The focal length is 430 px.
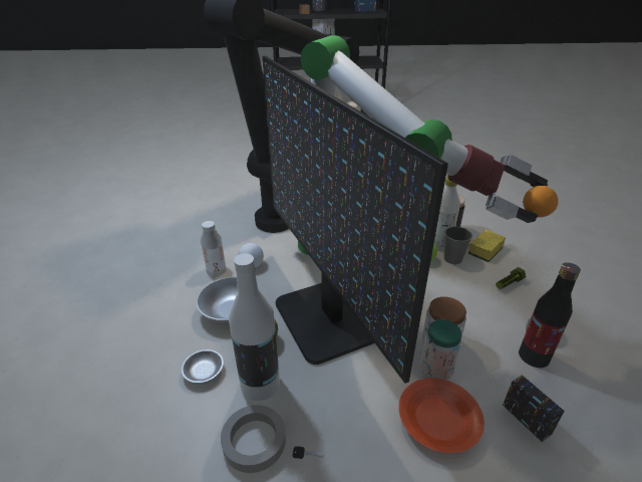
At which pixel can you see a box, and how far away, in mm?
(533, 408), 724 mm

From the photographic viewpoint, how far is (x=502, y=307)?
3.282 feet

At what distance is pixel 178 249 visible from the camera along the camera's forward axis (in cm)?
119.5

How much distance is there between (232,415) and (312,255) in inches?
13.83

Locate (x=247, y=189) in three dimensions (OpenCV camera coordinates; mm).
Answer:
(-255, -179, 1487)

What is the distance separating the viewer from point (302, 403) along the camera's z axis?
0.794 m

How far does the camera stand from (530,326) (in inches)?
33.00

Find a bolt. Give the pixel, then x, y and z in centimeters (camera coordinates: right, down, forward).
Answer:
(512, 278), at (46.9, 9.2, 105.3)

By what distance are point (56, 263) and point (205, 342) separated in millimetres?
535

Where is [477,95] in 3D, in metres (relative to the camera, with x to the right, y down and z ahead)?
(0.873, -0.806, 2.385)

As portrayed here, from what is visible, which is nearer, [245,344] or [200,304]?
[245,344]

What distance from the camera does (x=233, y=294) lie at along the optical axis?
1028 mm

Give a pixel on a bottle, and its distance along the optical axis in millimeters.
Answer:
(213,250), 1052 millimeters

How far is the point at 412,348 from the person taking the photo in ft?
2.054

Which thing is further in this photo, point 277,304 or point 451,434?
point 277,304

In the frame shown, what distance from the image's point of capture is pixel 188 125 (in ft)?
6.616

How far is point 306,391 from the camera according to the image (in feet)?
2.677

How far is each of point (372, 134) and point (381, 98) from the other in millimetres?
273

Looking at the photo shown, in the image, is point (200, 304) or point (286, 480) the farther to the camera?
point (200, 304)

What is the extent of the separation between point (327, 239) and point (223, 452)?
0.406 m
